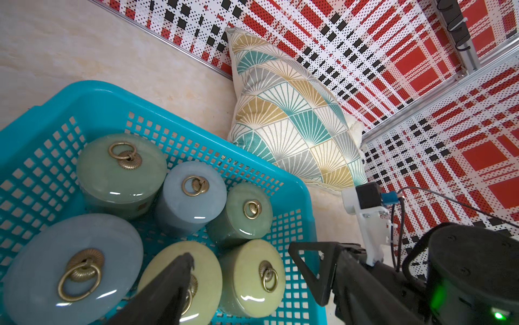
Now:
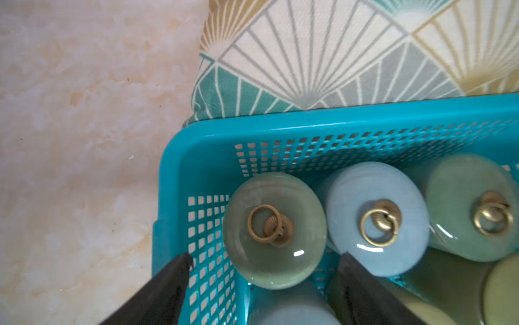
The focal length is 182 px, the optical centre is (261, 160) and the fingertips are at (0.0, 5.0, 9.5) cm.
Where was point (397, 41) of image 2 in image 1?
[306, 149]
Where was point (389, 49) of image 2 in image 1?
[304, 150]
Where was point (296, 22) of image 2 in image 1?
[282, 130]
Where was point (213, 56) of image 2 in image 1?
[252, 127]
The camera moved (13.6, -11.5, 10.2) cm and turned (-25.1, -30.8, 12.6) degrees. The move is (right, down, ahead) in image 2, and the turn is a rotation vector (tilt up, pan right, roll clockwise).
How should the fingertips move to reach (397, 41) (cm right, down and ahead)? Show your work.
Match in image 1: (306, 149)
Lens distortion: small
Corrected for the turn = (306, 149) rotated by (25.1, 30.8, -12.6) degrees = (448, 3)
Shift in x = 448 − 397 = 51 px
Pixels from centre = 448 − 261 = 187 px
Depth = (focal length × move right − pixels from centre × move ahead) ÷ shift = (182 × 13.6 − 187 × 10.2) ÷ 51 = (2475.2 − 1907.4) ÷ 51 = 567.8 ÷ 51 = 11.1 cm
Right of the camera ≈ 8.3 cm
Down from the camera ≈ -6.8 cm
From the fingertips = (right, down, depth) − fingertips = (8.3, -6.8, 11.1) − (0.0, 5.0, 9.5) = (8.3, -11.8, 1.6) cm
Is that point where the fingertips would close? no
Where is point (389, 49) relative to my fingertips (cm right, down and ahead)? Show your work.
Match in image 1: (304, 150)
Lens distortion: small
Corrected for the turn = (304, 150) rotated by (25.1, 30.8, -12.6) degrees = (444, 6)
Shift in x = 444 − 389 = 55 px
Pixels from centre = 444 − 261 = 183 px
Depth = (focal length × move right − pixels from centre × move ahead) ÷ shift = (182 × 13.6 − 183 × 10.2) ÷ 55 = (2475.2 − 1866.6) ÷ 55 = 608.6 ÷ 55 = 11.1 cm
Right of the camera ≈ 7.8 cm
Down from the camera ≈ -6.4 cm
From the fingertips = (right, down, depth) − fingertips = (7.8, -6.4, 11.1) − (0.0, 5.0, 9.5) = (7.8, -11.4, 1.6) cm
Is that point where the fingertips would close? no
